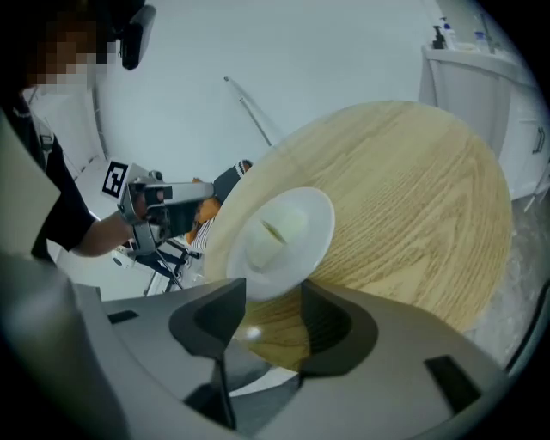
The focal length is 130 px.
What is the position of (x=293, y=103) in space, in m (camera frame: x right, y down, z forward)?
(0.083, -0.576, 0.522)

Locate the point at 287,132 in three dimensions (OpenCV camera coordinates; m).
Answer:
(0.060, -0.491, 0.663)

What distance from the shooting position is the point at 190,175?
3.607 ft

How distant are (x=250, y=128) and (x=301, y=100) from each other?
12.99 inches

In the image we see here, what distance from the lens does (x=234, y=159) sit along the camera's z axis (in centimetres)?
87.5

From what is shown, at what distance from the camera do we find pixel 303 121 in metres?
0.591

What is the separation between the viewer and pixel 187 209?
152 millimetres

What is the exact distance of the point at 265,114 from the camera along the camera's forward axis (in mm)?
598

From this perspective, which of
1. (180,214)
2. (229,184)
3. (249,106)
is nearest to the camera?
(180,214)

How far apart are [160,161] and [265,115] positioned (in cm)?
118.9

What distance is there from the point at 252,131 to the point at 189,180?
34.26 inches

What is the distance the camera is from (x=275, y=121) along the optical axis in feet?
2.040

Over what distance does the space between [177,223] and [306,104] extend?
0.732m

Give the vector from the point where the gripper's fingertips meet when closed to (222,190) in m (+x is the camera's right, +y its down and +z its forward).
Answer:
(-0.438, -0.284, 0.894)

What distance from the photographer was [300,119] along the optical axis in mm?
583

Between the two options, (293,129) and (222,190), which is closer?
(293,129)

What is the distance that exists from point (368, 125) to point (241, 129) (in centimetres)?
75.5

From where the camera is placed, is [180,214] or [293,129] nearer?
[180,214]

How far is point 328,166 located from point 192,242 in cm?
128.1

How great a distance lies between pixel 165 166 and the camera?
3.418ft

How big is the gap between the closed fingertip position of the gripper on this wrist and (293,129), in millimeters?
773

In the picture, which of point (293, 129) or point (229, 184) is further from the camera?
point (229, 184)

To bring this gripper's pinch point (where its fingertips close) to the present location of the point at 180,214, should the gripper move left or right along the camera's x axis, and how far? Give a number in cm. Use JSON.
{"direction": "left", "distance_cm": 12.0}

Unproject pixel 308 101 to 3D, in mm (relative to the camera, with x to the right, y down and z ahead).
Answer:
(157, -572, 499)

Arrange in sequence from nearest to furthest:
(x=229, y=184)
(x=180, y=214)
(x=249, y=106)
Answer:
(x=180, y=214), (x=249, y=106), (x=229, y=184)

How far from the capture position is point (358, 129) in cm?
17.2
